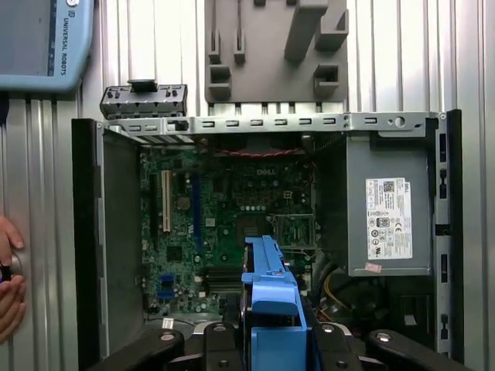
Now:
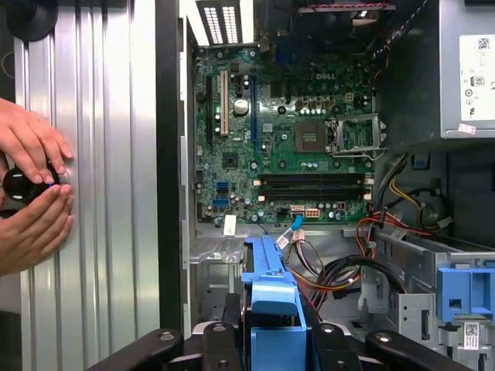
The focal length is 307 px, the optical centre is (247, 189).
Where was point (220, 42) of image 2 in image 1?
[161, 142]
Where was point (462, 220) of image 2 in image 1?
[394, 315]
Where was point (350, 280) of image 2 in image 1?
out of view
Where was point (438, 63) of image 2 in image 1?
[347, 204]
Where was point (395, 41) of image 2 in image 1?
[325, 151]
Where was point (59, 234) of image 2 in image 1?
[11, 324]
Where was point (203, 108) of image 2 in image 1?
[148, 203]
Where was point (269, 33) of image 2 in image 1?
[206, 138]
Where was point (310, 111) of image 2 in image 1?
[250, 208]
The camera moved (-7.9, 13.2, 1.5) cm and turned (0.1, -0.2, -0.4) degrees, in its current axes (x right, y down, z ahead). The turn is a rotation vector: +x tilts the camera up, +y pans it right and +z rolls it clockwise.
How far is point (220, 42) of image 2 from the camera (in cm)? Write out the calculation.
Match in image 1: (161, 142)
Lens distortion: small
Without the rotation = (161, 142) rotated by (-0.1, 0.2, 0.4) degrees = (163, 142)
Shift in y = 142 - 42 = 100 px
Pixels from centre = 142 - 189 = -47 px
Depth = (focal length * move down - pixels from centre * move ahead) / shift = (307 * 13.2 - (-47) * 1.5) / 100 = (4052.4 - (-70.5)) / 100 = 4122.9 / 100 = 41.2 cm
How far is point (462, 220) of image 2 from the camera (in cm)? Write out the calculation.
Match in image 1: (394, 315)
Lens distortion: small
Without the rotation = (394, 315) rotated by (-0.1, 0.2, 0.4) degrees = (395, 317)
Shift in y = 317 - 220 = 97 px
Pixels from centre = 317 - 189 = 128 px
Depth = (focal length * move down - pixels from centre * move ahead) / shift = (307 * 13.2 - 128 * 1.5) / 97 = (4052.4 - 192) / 97 = 3860.4 / 97 = 39.8 cm
